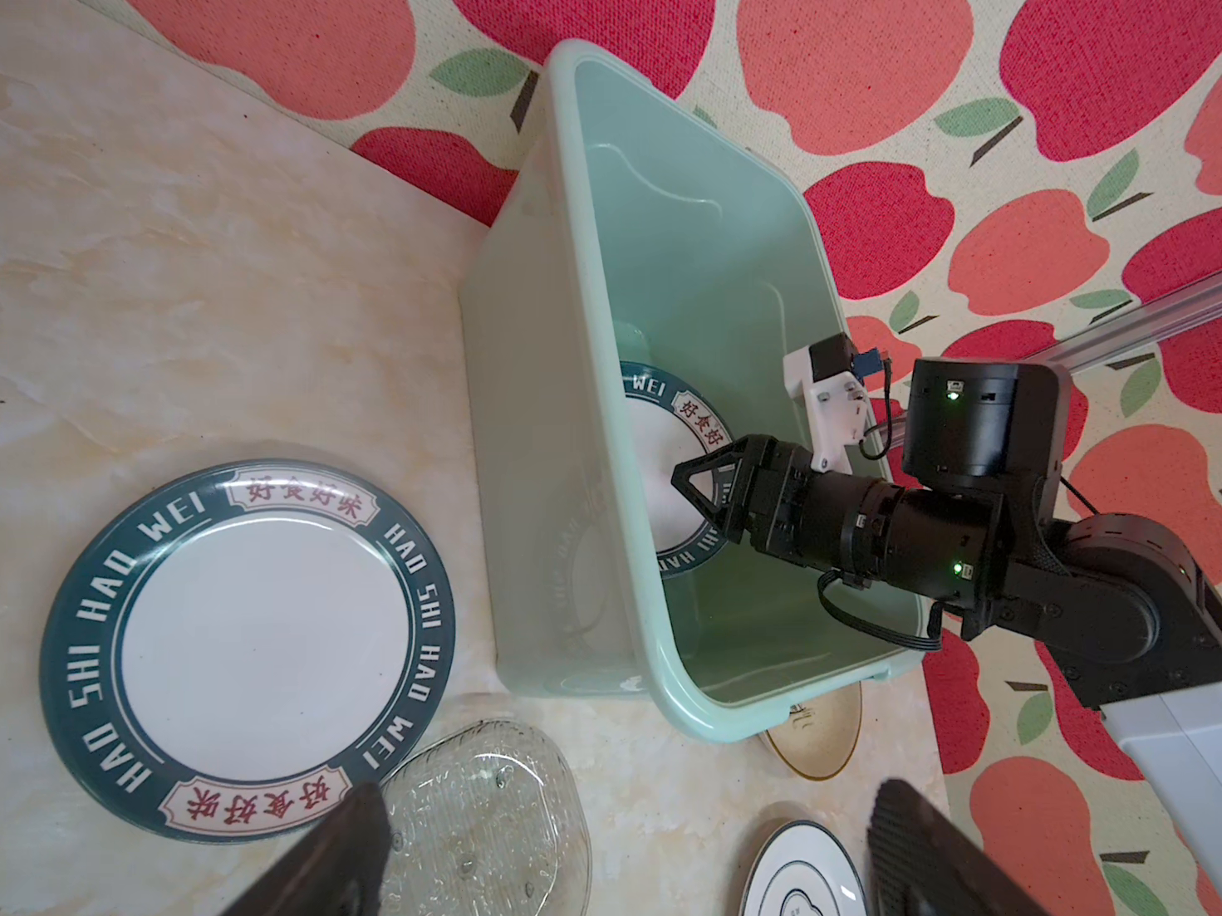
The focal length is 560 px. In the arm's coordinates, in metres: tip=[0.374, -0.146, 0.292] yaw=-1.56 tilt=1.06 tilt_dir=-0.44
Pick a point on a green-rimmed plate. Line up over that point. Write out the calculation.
Green-rimmed plate: at (253, 646)
Spot straight below the gripper: (307, 786)
Error right in the image ≈ -0.038 m
Error up in the image ≈ 0.063 m
Image right, in the arm's axes = (cos(yaw), sin(yaw)) = (cos(-1.56), sin(-1.56)) = (0.011, -1.000)
Image up, in the arm's axes = (-sin(yaw), cos(yaw)) = (1.000, 0.011)
Move = error right · image right + error up · image up = -0.038 · (0.011, -1.000) + 0.063 · (1.000, 0.011) = (0.063, 0.039) m
Goal = tip + move = (0.374, -0.146) + (0.063, 0.039) = (0.437, -0.107) m
Length of the move = √(0.063² + 0.039²) = 0.074 m
Already lined up (within 0.02 m)? 0.074 ≥ 0.02, so no
